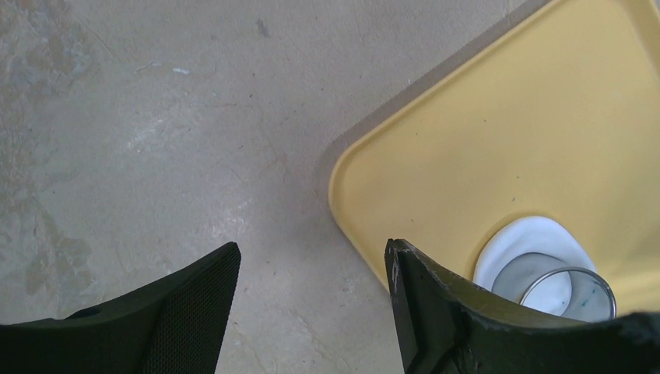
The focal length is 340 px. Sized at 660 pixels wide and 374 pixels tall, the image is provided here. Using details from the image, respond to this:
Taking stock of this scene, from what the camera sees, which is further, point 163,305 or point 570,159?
point 570,159

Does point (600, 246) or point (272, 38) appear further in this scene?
point (600, 246)

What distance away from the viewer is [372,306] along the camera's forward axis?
22.1 centimetres

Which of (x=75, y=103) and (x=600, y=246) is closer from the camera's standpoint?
(x=75, y=103)

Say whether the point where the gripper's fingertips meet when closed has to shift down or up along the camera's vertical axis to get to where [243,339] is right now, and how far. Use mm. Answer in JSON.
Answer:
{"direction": "down", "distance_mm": 74}

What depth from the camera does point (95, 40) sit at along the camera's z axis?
0.614 ft

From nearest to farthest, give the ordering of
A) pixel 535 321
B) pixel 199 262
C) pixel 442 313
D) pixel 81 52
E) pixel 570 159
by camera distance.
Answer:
pixel 535 321, pixel 442 313, pixel 199 262, pixel 81 52, pixel 570 159

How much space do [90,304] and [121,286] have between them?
23mm

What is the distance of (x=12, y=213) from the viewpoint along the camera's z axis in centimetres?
19.8

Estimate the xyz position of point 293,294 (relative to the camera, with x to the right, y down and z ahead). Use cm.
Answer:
(-2.7, 6.8, 21.7)

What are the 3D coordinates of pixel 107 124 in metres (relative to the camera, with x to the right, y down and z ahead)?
(-0.134, -0.038, 0.194)

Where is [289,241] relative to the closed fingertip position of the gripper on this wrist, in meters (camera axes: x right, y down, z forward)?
(-0.021, 0.009, 0.063)

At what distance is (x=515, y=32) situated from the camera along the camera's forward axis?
199mm

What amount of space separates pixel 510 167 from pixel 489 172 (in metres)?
0.015

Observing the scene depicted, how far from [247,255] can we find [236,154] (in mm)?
64

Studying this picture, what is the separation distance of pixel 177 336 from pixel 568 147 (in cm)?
23.6

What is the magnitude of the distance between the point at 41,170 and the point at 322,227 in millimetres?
171

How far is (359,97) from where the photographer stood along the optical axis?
7.90 inches

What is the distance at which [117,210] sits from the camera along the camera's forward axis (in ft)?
0.663

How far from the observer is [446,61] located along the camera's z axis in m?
0.200

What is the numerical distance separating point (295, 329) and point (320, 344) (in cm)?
2.0

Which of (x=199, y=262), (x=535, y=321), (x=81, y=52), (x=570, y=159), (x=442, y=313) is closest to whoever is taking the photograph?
(x=535, y=321)

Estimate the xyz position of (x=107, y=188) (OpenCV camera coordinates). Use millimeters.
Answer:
(-138, -1, 200)

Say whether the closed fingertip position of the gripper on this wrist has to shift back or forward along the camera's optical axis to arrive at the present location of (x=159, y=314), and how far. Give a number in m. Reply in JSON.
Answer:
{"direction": "back", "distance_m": 0.069}

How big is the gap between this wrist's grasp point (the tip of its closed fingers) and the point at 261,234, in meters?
0.072

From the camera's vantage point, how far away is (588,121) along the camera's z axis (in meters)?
0.209

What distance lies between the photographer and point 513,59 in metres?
0.201
